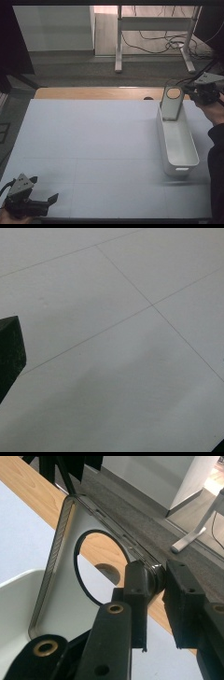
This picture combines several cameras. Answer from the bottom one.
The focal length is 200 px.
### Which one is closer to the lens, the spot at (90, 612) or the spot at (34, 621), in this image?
spot at (90, 612)

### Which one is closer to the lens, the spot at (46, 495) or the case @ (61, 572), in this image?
case @ (61, 572)

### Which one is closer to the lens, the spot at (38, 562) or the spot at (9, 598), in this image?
spot at (9, 598)

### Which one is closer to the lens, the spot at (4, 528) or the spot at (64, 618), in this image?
spot at (64, 618)

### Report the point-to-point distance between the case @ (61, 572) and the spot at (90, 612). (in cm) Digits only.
3.9

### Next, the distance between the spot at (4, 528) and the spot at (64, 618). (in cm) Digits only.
21.0

